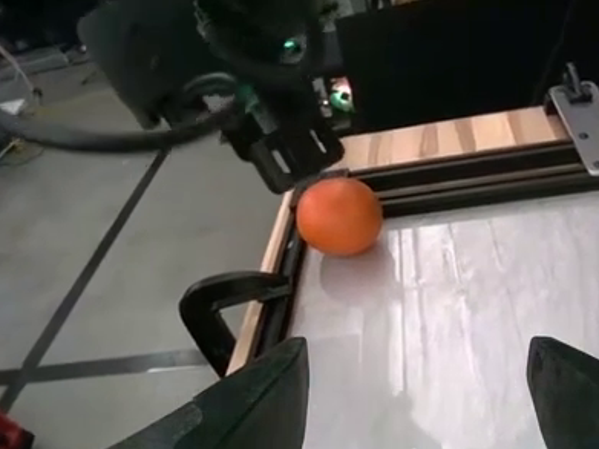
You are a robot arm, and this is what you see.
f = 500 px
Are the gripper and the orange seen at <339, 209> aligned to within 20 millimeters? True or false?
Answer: false
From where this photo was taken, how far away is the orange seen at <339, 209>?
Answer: The z-distance from the camera to the orange seen at <339, 209> is 435 millimeters.
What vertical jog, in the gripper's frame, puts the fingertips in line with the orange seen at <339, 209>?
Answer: The gripper's vertical error to the orange seen at <339, 209>, expressed in its own frame, is 38 millimeters down.
